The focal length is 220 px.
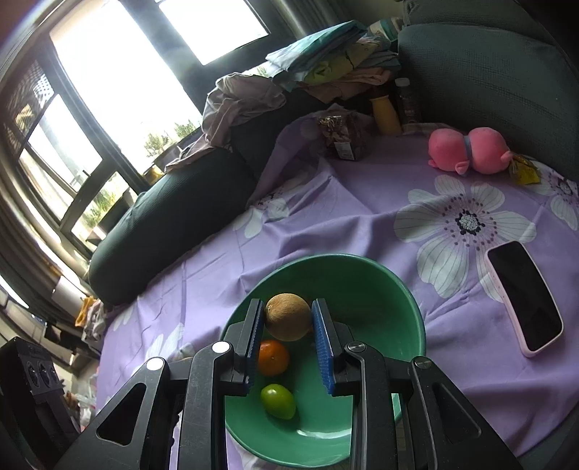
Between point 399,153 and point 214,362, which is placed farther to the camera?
point 399,153

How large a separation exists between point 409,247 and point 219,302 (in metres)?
0.324

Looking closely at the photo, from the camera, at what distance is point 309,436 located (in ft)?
0.538

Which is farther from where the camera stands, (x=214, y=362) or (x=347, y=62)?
(x=347, y=62)

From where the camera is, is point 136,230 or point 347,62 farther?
point 136,230

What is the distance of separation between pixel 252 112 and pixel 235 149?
11.6 centimetres

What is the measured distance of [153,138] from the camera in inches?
40.28

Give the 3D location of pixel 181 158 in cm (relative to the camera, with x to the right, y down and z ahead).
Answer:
(-35.0, -29.2, 63.0)

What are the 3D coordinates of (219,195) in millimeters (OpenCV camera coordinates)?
(-191, -143, 579)

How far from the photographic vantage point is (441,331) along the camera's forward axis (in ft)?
0.593

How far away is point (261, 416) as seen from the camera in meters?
0.185

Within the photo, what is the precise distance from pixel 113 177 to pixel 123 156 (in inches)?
6.32

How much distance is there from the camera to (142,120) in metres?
0.926

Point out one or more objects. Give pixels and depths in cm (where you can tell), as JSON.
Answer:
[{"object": "bowl", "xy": [362, 274], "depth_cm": 20.5}, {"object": "green fruit", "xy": [278, 396], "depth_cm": 19.3}, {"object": "phone", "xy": [525, 300]}]

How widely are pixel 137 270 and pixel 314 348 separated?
2.075ft

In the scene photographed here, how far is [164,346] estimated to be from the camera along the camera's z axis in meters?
0.344

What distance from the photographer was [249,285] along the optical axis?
35.4cm

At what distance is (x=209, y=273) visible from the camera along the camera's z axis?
459mm
